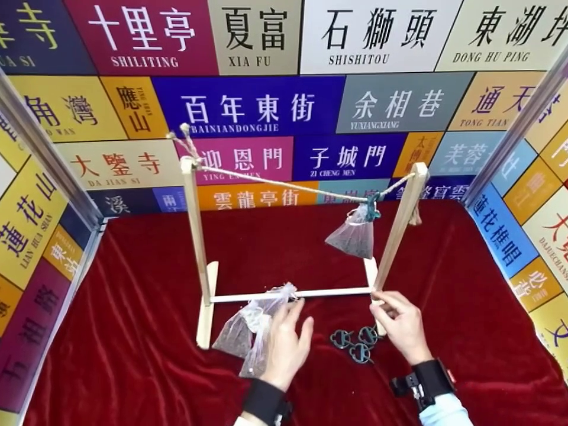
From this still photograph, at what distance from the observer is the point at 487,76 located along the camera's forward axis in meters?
0.73

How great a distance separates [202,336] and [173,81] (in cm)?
57.3

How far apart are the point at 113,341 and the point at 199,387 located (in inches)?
9.37

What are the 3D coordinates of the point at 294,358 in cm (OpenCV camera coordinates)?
(1.8, 24.7, 52.7)

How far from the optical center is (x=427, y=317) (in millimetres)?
763

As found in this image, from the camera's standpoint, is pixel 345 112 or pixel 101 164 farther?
pixel 101 164

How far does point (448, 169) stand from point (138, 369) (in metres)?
1.00

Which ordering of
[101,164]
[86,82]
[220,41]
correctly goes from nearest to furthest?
[220,41] → [86,82] → [101,164]

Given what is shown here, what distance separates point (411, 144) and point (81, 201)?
969 millimetres

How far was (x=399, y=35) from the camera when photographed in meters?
0.63

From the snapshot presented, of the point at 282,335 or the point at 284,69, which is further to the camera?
the point at 284,69

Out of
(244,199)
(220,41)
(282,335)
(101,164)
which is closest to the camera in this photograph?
(282,335)

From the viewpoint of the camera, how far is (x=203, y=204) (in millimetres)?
999

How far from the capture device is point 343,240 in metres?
0.57

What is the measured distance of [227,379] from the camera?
2.207 feet

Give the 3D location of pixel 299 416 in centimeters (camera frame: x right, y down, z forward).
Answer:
(3.2, 41.0, 62.2)

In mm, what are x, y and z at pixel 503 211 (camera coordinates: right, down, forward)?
(674, -4, 929)

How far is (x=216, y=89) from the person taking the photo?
2.315ft

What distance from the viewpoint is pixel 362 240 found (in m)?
0.55

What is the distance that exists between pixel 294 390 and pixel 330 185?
0.58 meters

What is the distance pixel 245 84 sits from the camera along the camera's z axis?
70.0cm

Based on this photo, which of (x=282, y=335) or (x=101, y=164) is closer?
(x=282, y=335)

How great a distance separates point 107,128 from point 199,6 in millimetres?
383
